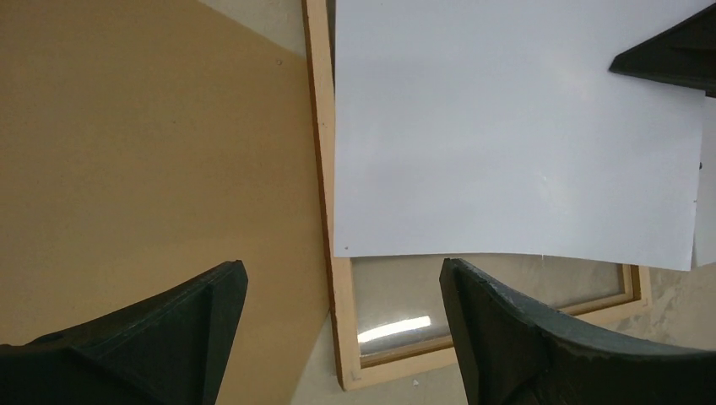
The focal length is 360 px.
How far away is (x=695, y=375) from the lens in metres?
0.043

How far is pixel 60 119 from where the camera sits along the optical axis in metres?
0.243

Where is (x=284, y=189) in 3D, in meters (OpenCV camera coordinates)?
(-0.061, -0.013, 0.284)

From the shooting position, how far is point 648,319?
0.397 meters

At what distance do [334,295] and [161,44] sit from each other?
22.5 cm

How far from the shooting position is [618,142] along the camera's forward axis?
28.5cm

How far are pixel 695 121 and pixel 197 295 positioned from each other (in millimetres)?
346

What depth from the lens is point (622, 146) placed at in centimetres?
28.4

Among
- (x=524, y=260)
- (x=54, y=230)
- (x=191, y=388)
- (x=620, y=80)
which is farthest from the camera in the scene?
(x=524, y=260)

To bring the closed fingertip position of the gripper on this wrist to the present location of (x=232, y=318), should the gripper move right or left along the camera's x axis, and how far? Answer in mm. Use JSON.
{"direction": "left", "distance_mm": 40}

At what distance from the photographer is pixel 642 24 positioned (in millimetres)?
274

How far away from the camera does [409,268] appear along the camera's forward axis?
1.033 feet

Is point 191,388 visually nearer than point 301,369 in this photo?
Yes

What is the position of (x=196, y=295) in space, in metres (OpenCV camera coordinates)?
(-0.048, 0.026, 0.103)

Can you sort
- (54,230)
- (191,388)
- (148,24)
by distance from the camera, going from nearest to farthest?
(191,388), (54,230), (148,24)

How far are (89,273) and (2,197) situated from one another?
71 mm

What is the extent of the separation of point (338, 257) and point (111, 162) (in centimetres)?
17.4

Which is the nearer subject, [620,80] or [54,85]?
[54,85]

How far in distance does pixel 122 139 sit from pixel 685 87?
41.0cm

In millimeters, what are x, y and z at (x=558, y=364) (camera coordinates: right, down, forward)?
(36, 29, 66)

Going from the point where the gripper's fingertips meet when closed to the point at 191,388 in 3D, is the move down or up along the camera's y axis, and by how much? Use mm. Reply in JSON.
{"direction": "down", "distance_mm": 26}

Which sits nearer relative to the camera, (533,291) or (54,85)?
(54,85)

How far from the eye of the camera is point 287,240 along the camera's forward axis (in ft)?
0.929

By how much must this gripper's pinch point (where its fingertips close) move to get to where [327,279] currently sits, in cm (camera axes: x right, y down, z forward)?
(-2.1, 3.4, 14.2)

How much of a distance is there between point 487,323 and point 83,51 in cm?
30.6

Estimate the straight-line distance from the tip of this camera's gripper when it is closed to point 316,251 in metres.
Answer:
0.144

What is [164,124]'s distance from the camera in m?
0.261
